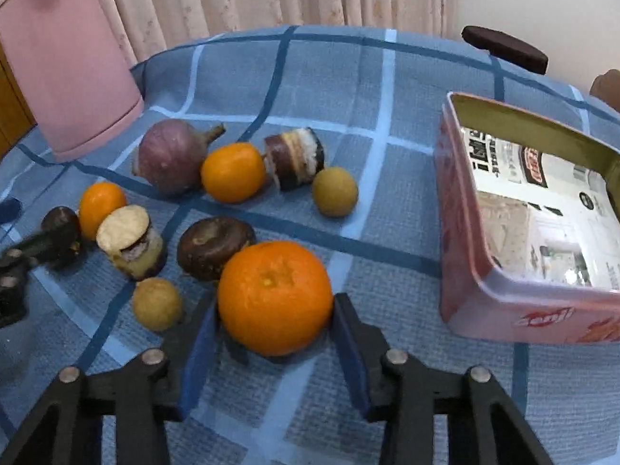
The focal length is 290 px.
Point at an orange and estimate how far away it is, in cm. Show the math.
Position in the image: (274, 289)
Edge pixels: (218, 312), (330, 284)
Apparent size = √((330 − 218)² + (312 − 284)²) = 115 px
True size ≈ 4.3 cm
Distance = focal length × true size ÷ apparent size = 290 × 4.3 ÷ 115 = 10.8 cm
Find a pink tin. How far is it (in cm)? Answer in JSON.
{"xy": [484, 302], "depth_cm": 8.3}
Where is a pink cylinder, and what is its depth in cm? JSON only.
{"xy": [67, 63], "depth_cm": 21.2}
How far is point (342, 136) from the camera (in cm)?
21.1
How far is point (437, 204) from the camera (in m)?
0.159
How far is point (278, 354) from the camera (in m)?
0.105
